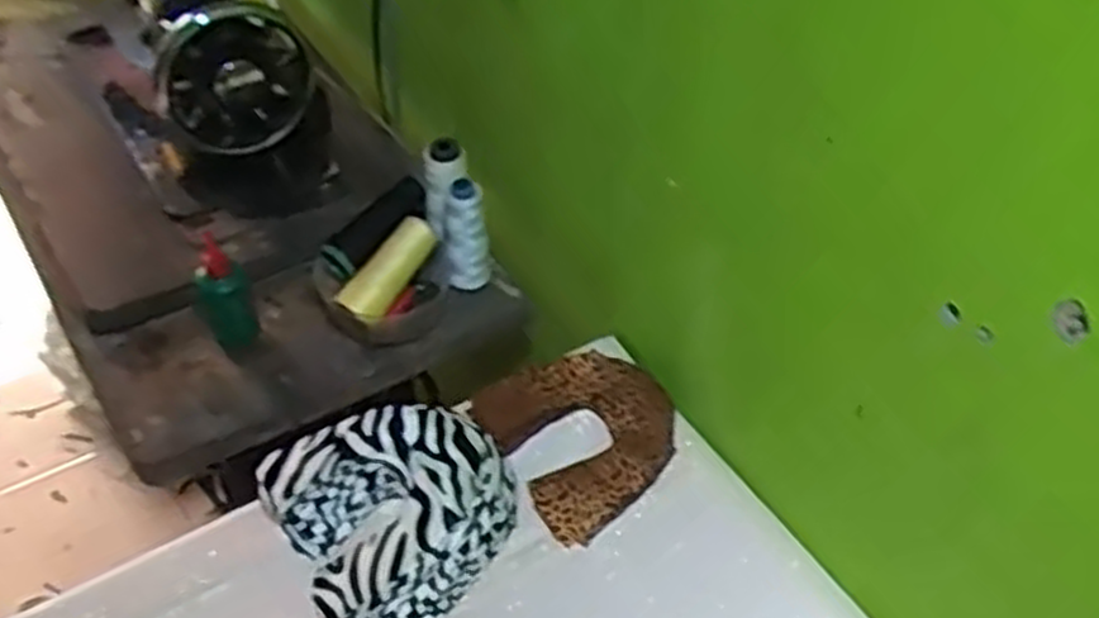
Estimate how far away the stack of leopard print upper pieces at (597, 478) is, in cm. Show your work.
Endpoints: (489, 384), (593, 538)
Physical size ≈ 16.1 cm
Apparent size = √((593 − 489)² + (538 − 384)²) = 186 px
Focal length ≈ 970 px
Depth = focal length × physical size / apparent size = 970 × 16.1 / 186 = 84.0 cm
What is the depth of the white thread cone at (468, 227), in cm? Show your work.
Endpoints: (457, 179), (474, 291)
Physical size ≈ 10.9 cm
Apparent size = √((474 − 457)² + (291 − 179)²) = 113 px
Depth = focal length × physical size / apparent size = 970 × 10.9 / 113 = 93.6 cm
